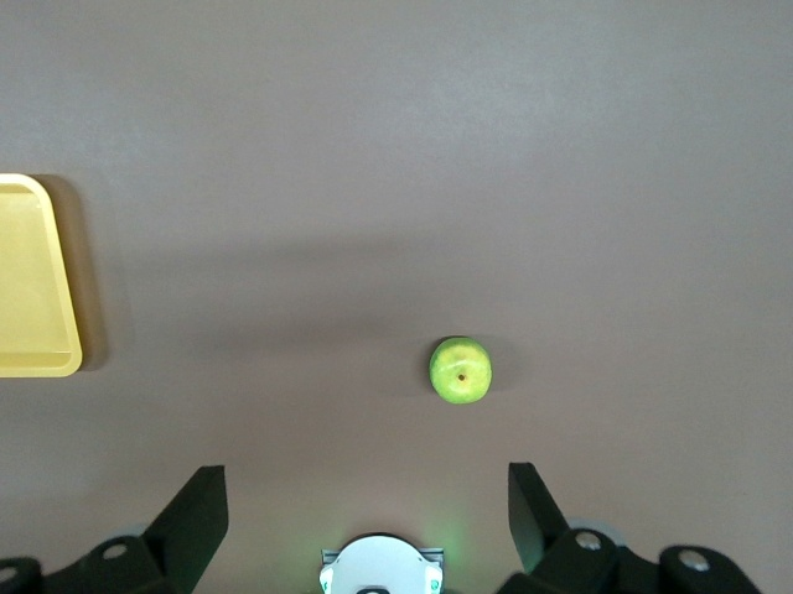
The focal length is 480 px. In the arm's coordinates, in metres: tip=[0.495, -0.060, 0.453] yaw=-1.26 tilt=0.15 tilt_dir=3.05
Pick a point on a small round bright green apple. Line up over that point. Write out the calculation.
Small round bright green apple: at (461, 371)
Going straight down, the gripper lands at: (408, 254)
Offset right in the picture: about 0.065 m
Offset up in the picture: about -0.132 m
Picture right, in the arm's axes = (cos(yaw), sin(yaw)) = (cos(-1.26), sin(-1.26)) = (0.306, -0.952)
Picture up, in the arm's axes = (-sin(yaw), cos(yaw)) = (0.952, 0.306)
Move = offset right * picture right + offset up * picture up = 0.065 * (0.306, -0.952) + (-0.132) * (0.952, 0.306) = (-0.106, -0.102) m
Target = tip + move = (0.495, -0.060) + (-0.106, -0.102) = (0.389, -0.162) m
Distance to move = sqrt((-0.106)^2 + (-0.102)^2) = 0.147 m
Lined up before the move (within 0.02 m)? 0.147 >= 0.02, so no
